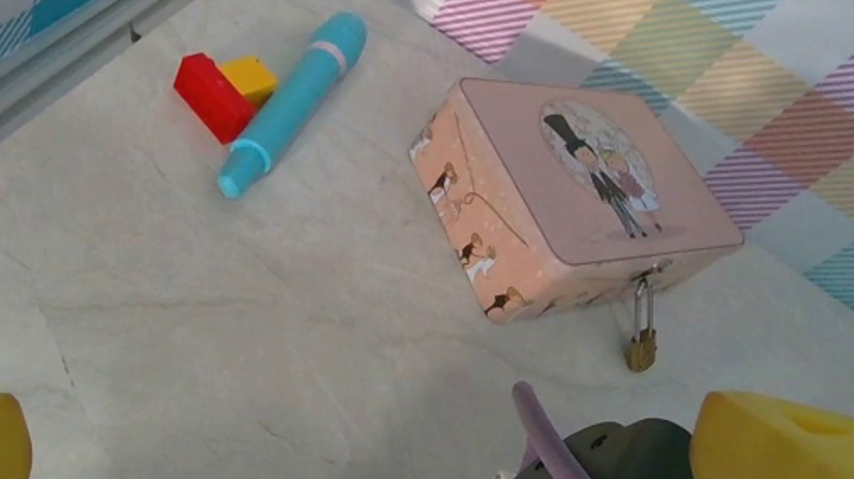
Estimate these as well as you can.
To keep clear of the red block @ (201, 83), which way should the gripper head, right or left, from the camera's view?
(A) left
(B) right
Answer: B
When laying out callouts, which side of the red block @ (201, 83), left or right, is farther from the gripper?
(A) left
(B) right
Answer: A
